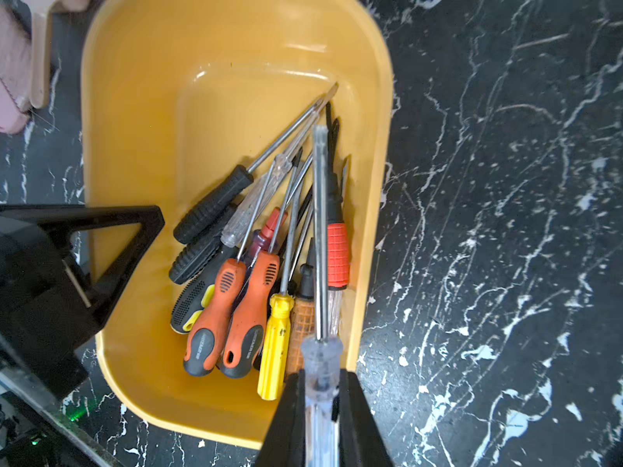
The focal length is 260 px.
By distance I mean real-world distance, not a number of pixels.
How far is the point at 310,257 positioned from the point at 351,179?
5.9cm

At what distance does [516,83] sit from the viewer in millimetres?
165

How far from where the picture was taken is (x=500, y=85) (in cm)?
16.8

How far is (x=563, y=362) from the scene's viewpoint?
16.2 cm

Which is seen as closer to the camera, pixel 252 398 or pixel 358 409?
pixel 358 409

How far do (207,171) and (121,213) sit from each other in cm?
6.4

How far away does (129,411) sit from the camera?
306 mm

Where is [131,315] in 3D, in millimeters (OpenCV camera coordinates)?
(-124, 53, 187)

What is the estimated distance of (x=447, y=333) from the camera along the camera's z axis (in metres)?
0.186

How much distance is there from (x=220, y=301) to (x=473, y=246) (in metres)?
0.179

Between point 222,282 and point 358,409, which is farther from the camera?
point 222,282

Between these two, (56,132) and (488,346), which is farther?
(56,132)

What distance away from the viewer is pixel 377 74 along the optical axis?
4.79 inches

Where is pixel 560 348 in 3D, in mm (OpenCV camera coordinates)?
(165, 71, 162)

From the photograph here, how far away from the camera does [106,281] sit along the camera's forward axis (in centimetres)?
15.3

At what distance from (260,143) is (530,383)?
0.246 metres

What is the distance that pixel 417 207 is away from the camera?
18.9 centimetres

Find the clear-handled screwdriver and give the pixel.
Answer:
[319,263]
